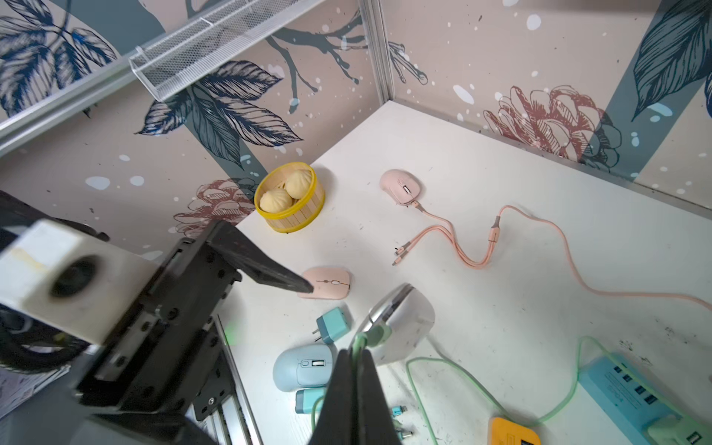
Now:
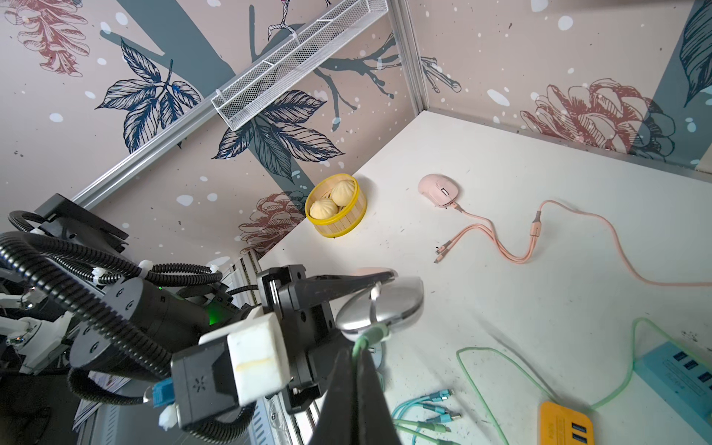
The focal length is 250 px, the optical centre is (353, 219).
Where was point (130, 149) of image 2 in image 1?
[9, 112]
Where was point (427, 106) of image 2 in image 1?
[393, 96]
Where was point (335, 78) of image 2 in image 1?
[293, 53]
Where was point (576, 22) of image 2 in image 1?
[543, 23]
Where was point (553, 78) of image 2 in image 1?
[517, 79]
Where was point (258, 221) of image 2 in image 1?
[198, 211]
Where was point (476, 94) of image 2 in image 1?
[442, 89]
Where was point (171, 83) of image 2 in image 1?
[71, 31]
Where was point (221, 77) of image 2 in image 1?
[146, 32]
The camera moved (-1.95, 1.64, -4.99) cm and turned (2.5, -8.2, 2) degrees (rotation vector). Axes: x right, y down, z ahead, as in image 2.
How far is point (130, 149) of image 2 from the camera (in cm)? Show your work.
In image 1: (9, 112)
Lens distortion: small
Corrected for the turn = (9, 112) rotated by (-2.5, 8.2, -2) degrees = (97, 150)
Shift in x = 97 - 130 = -33 px
Pixels from centre = 97 - 353 = -256 px
Depth = (focal length * move right - pixels from centre * move ahead) / shift = (250 * (-1.95) - (-256) * (-4.99)) / (-33) = (-487.5 - 1277.44) / (-33) = -1764.94 / (-33) = 53.5 cm
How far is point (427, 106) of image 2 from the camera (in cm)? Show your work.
In image 1: (393, 96)
Lens distortion: small, but non-square pixels can throw off triangulation
Estimated depth ~ 86.9 cm
